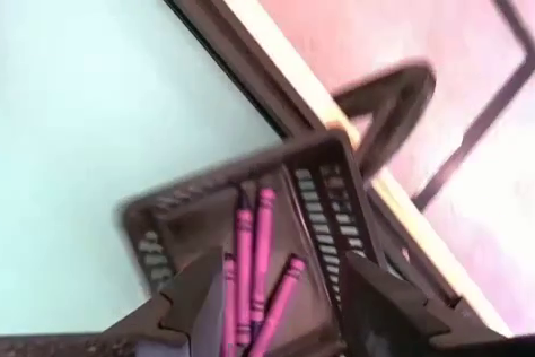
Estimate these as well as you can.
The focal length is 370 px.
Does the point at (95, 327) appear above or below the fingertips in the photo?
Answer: The point at (95, 327) appears below the fingertips in the photo.
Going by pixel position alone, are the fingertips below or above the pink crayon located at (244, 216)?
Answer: The fingertips appear below the pink crayon located at (244, 216) in the photo.
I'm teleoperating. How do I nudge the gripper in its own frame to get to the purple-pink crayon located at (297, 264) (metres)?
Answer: Move the gripper 0.019m right, 0.058m down and 0.103m forward.
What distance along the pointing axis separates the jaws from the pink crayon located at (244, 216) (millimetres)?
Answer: 102mm forward.
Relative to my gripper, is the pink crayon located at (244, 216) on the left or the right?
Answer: Left, no doubt.
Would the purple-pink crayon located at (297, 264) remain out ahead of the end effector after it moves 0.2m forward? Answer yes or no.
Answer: No.
